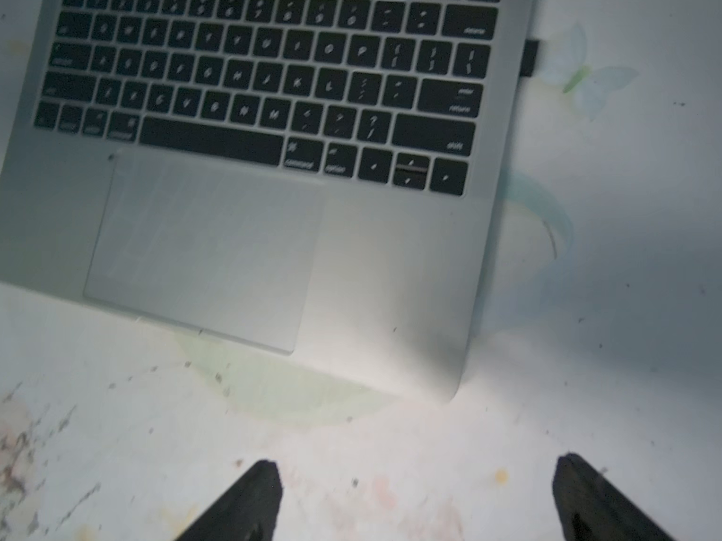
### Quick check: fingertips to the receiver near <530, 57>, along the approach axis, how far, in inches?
About 5.1 in, forward only.

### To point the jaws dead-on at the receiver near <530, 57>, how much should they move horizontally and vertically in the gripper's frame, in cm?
Move 6.0 cm to the right and 11.2 cm up.

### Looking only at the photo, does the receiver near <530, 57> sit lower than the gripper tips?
No.

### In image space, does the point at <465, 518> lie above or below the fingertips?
The point at <465, 518> appears below the fingertips in the camera image.

